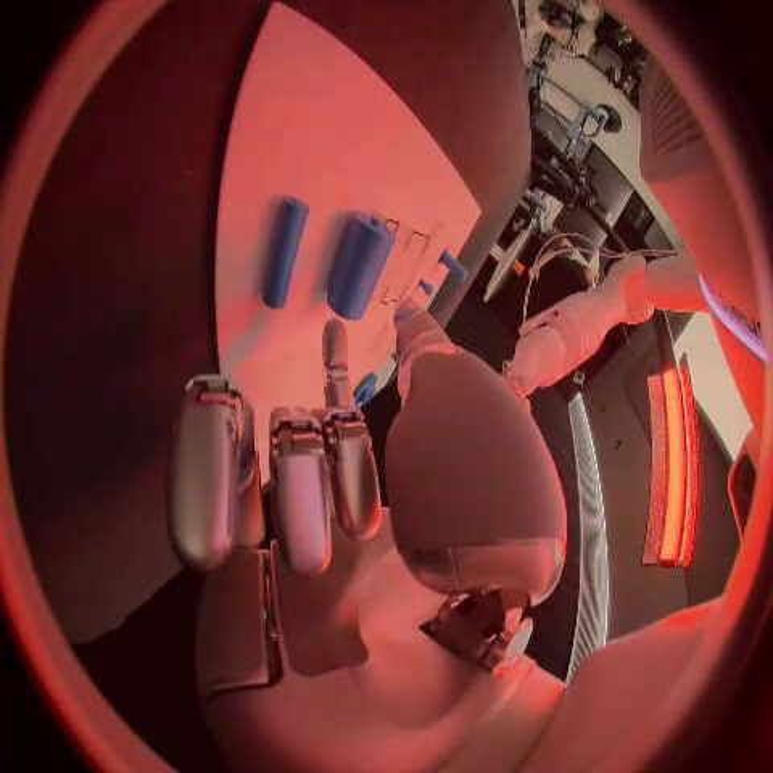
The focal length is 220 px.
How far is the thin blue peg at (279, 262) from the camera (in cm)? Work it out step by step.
Actual size ≈ 4.9 cm
Edges: (269, 306), (296, 200)
Size in the image = √((296 − 269)² + (306 − 200)²) = 109 px
Depth = focal length × actual size ÷ size in the image = 220 × 4.9 ÷ 109 = 9.9 cm
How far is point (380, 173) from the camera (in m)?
0.127
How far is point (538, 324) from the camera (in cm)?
35.7
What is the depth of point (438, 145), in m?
0.145
